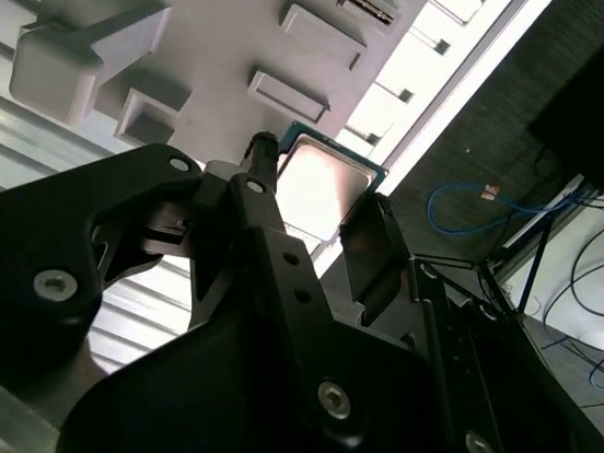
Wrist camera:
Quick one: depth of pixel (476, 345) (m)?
approximately 0.111 meters
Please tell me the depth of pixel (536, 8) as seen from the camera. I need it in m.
approximately 0.283 meters
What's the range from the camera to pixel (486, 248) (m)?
approximately 1.461 meters
